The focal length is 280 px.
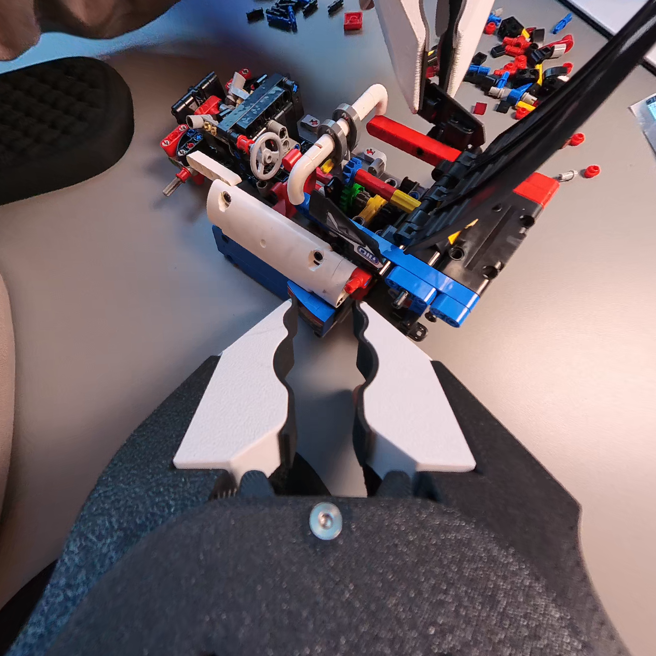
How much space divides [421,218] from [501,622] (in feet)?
0.421

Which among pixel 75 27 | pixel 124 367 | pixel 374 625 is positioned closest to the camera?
pixel 374 625

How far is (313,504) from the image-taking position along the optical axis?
5.2 centimetres

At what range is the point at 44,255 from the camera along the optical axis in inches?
8.07

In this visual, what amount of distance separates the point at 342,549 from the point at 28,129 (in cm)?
34.8

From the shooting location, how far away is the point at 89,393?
0.172 meters

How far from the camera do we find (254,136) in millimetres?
155

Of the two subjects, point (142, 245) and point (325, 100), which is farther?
point (325, 100)

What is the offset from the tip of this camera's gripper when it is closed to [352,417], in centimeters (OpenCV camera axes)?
(1.4, 6.5, 0.2)

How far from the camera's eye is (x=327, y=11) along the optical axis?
0.255 m

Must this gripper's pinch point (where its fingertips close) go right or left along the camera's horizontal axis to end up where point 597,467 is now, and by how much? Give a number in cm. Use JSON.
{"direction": "right", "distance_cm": 13.5}

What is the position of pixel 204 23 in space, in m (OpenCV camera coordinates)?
(-0.119, -0.294, 0.266)

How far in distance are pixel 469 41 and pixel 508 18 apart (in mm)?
170

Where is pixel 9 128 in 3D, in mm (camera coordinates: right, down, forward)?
(-251, -158, 217)

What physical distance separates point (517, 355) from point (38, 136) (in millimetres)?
373

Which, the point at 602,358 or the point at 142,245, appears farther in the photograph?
the point at 142,245

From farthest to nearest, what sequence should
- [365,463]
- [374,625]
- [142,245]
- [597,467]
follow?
[142,245] > [597,467] > [365,463] > [374,625]

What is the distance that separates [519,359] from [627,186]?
143 millimetres

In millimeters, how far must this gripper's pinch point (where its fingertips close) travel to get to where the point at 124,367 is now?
137

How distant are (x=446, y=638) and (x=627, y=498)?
16.5cm

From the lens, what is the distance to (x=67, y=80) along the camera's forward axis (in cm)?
22.8

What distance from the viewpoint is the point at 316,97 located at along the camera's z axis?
0.743 feet

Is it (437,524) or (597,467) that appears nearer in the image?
(437,524)

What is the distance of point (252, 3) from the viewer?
0.268 meters

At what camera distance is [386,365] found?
91mm

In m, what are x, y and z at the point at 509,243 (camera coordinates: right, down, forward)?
(0.081, -0.038, 0.124)

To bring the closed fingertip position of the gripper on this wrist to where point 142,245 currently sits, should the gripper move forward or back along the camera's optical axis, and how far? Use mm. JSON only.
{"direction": "forward", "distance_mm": 48}
